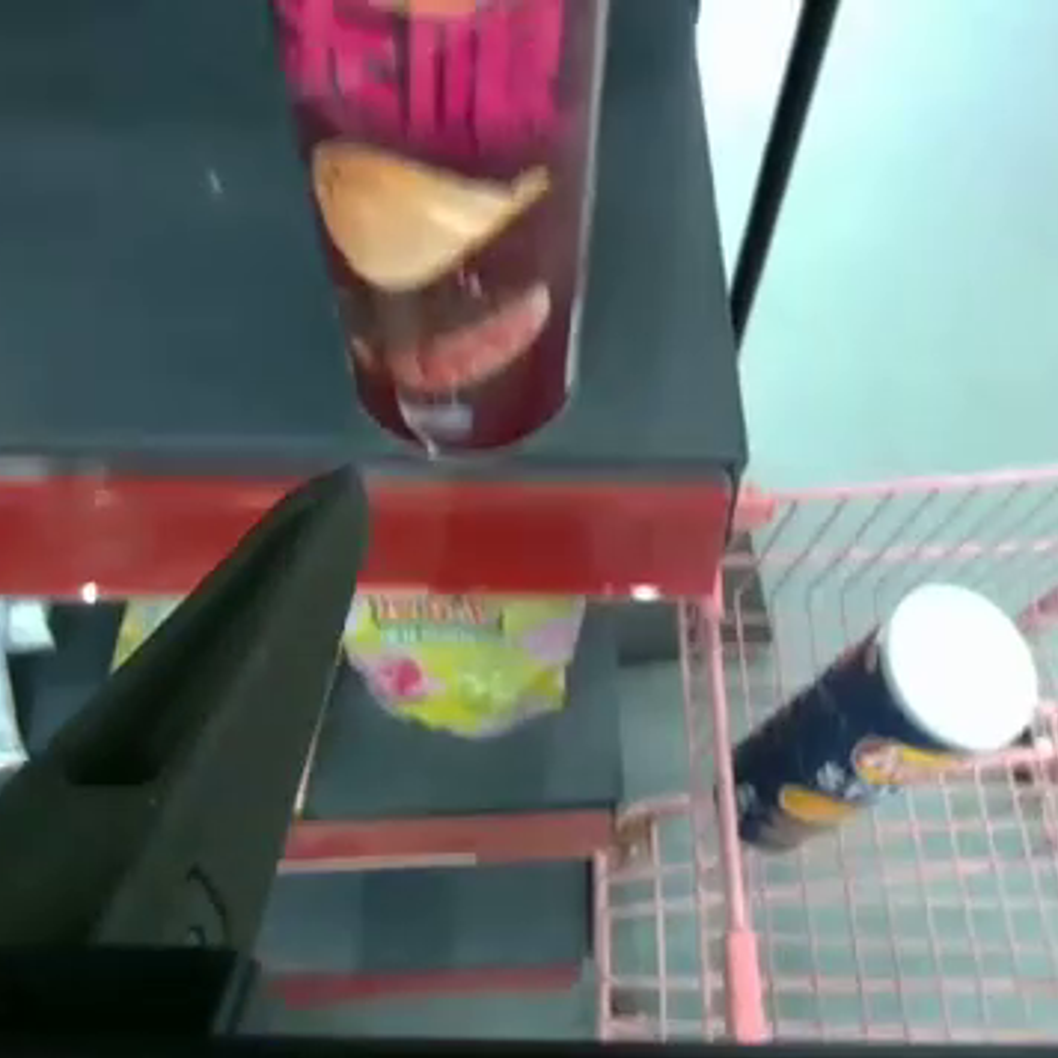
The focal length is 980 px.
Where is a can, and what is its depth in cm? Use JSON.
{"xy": [444, 87], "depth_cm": 16.8}
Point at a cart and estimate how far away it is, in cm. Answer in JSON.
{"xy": [1017, 910], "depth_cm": 113.3}
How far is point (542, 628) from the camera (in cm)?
56.6
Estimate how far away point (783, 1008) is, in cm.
103.9
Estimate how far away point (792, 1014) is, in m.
1.04
